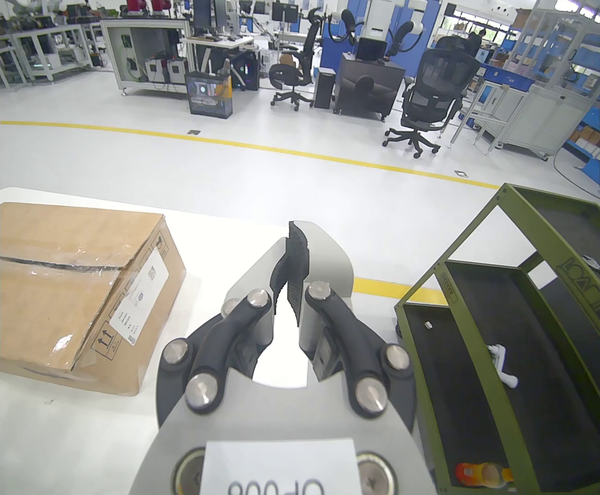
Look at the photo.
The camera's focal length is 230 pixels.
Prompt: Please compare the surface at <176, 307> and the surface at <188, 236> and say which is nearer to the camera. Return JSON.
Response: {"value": "surface at <176, 307>"}

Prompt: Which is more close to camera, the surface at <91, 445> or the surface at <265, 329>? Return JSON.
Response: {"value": "surface at <265, 329>"}

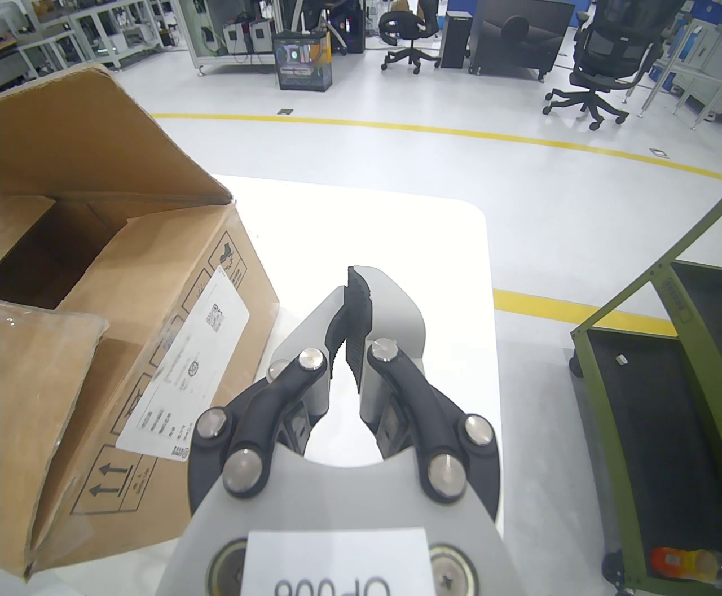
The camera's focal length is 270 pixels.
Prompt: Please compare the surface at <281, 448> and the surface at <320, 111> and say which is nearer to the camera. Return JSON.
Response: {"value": "surface at <281, 448>"}

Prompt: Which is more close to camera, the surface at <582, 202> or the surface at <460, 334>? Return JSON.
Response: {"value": "surface at <460, 334>"}

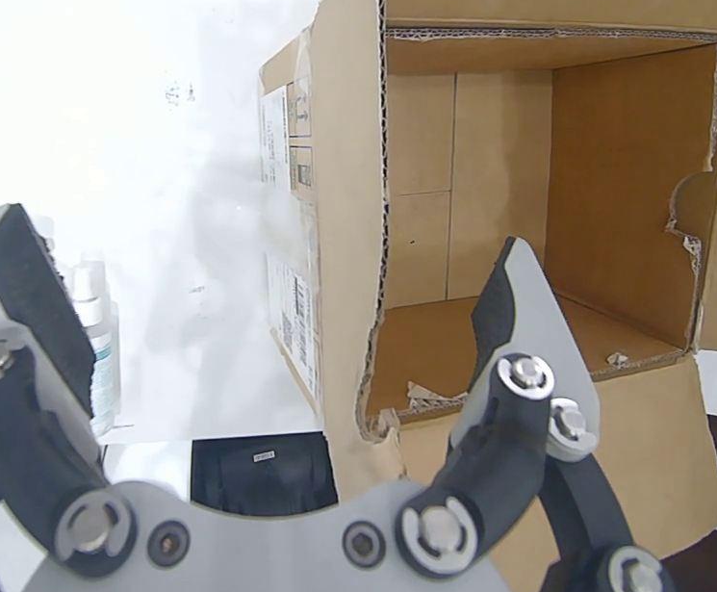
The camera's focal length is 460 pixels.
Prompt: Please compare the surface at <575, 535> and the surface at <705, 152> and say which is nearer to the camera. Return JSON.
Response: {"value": "surface at <575, 535>"}

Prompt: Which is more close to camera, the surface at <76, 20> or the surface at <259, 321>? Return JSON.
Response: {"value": "surface at <76, 20>"}

